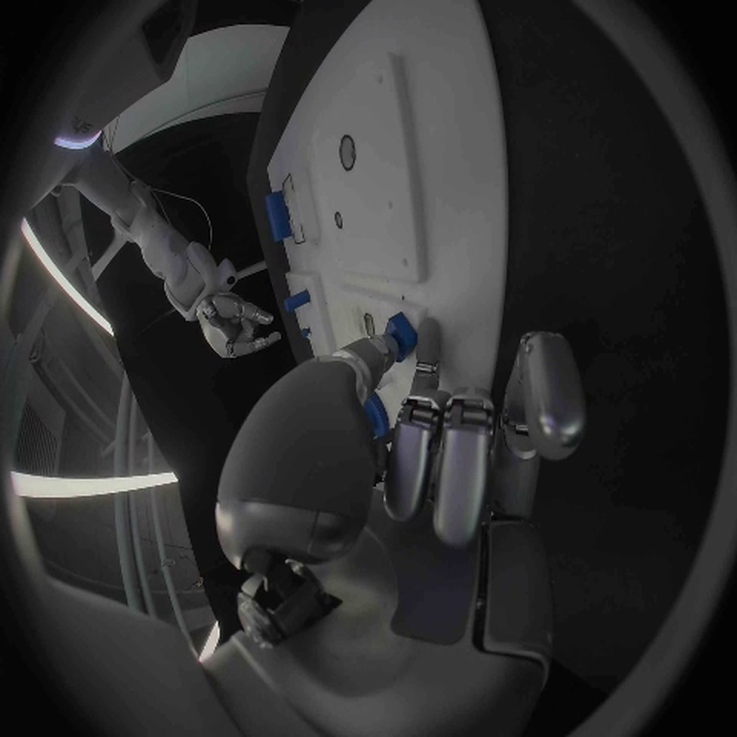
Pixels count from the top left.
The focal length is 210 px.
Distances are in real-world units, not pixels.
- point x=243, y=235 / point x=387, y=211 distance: 1.35 m.
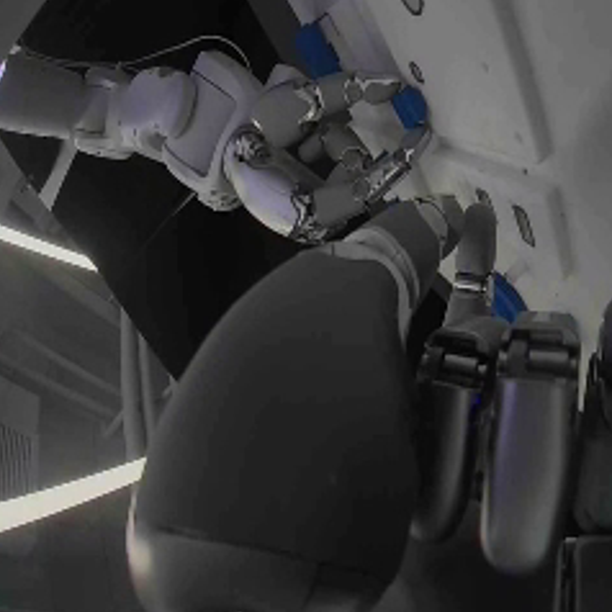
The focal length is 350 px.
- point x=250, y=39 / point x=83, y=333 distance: 2.61 m.
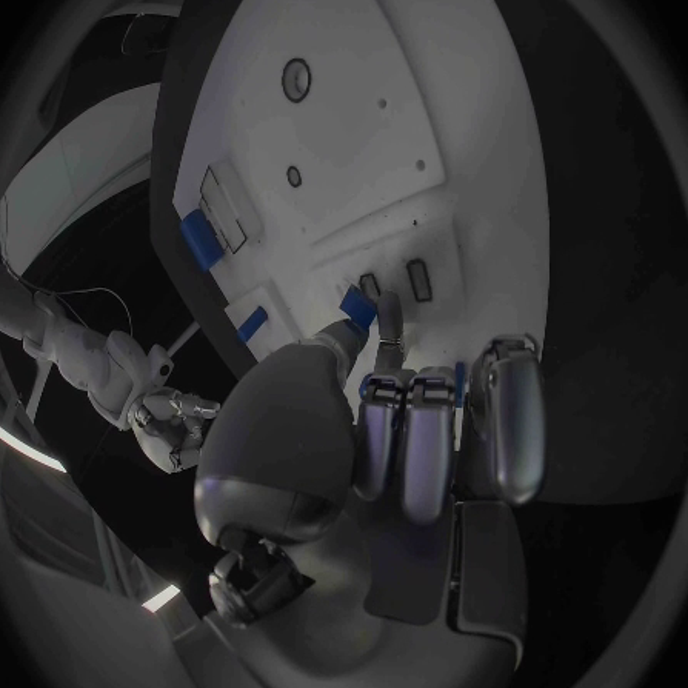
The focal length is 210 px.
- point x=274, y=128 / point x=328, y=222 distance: 0.07 m.
